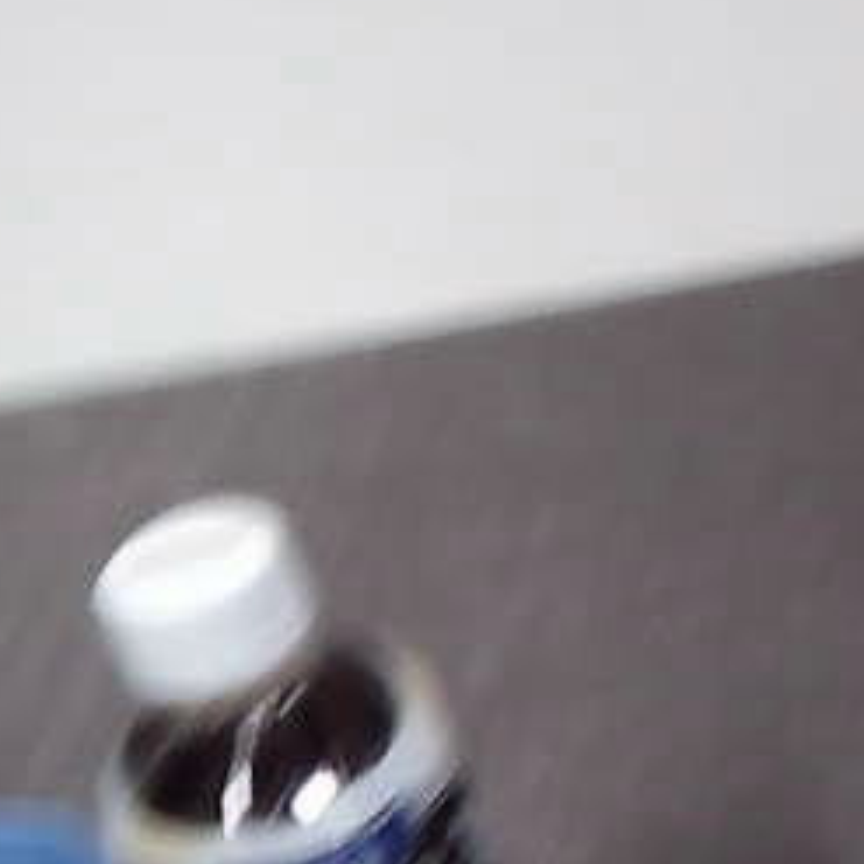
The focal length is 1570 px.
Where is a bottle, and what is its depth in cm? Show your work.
Position in the image: (285, 792)
Edges: (108, 845), (452, 747)
Apparent size = √((452 − 108)² + (845 − 747)²) = 358 px
Physical size ≈ 6.0 cm
Distance = focal length × physical size ÷ apparent size = 1570 × 6.0 ÷ 358 = 26.3 cm
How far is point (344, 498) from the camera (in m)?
0.67
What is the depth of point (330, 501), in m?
0.67
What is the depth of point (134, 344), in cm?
80.7
